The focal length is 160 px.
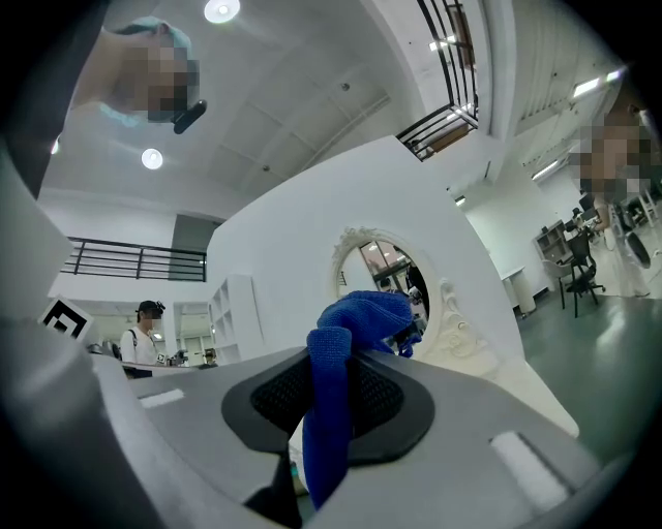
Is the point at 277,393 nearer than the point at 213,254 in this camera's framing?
Yes

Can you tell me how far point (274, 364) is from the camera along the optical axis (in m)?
0.074

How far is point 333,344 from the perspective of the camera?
0.291 ft

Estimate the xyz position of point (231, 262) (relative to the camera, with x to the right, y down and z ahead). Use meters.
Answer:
(-1.348, -0.076, 1.946)

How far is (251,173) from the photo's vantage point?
3892 mm

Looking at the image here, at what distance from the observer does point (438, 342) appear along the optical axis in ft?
1.692

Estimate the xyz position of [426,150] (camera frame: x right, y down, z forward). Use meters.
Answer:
(1.663, -2.025, 2.048)

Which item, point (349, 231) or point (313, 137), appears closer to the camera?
point (349, 231)

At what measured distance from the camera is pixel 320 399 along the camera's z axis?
0.084 metres

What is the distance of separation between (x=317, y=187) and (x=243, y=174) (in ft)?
13.803

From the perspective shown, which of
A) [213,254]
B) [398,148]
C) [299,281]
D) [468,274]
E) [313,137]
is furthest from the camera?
[313,137]

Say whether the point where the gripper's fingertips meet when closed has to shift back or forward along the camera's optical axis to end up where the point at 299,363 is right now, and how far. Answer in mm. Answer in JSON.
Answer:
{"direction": "back", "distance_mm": 26}

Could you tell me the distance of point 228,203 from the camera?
3875 millimetres

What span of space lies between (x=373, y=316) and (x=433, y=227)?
688 mm

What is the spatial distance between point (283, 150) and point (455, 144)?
404.4 cm

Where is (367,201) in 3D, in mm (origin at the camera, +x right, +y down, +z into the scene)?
(210, -366, 810)

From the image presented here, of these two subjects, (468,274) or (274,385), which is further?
(468,274)

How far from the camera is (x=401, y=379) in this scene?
2.40 inches

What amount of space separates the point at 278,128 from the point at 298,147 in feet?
2.566

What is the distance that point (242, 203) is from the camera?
14.067 feet

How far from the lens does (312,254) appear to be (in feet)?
3.369

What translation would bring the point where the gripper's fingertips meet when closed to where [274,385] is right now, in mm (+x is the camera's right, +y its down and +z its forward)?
(-19, 3, -45)

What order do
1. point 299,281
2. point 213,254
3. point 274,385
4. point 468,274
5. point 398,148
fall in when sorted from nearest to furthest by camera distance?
point 274,385 → point 468,274 → point 398,148 → point 299,281 → point 213,254

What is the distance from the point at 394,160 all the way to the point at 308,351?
3.228 ft

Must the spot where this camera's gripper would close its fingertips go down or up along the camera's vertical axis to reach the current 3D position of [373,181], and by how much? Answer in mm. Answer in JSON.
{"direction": "up", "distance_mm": 545}

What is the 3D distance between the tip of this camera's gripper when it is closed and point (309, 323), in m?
0.954

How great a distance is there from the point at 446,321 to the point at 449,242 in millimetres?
324
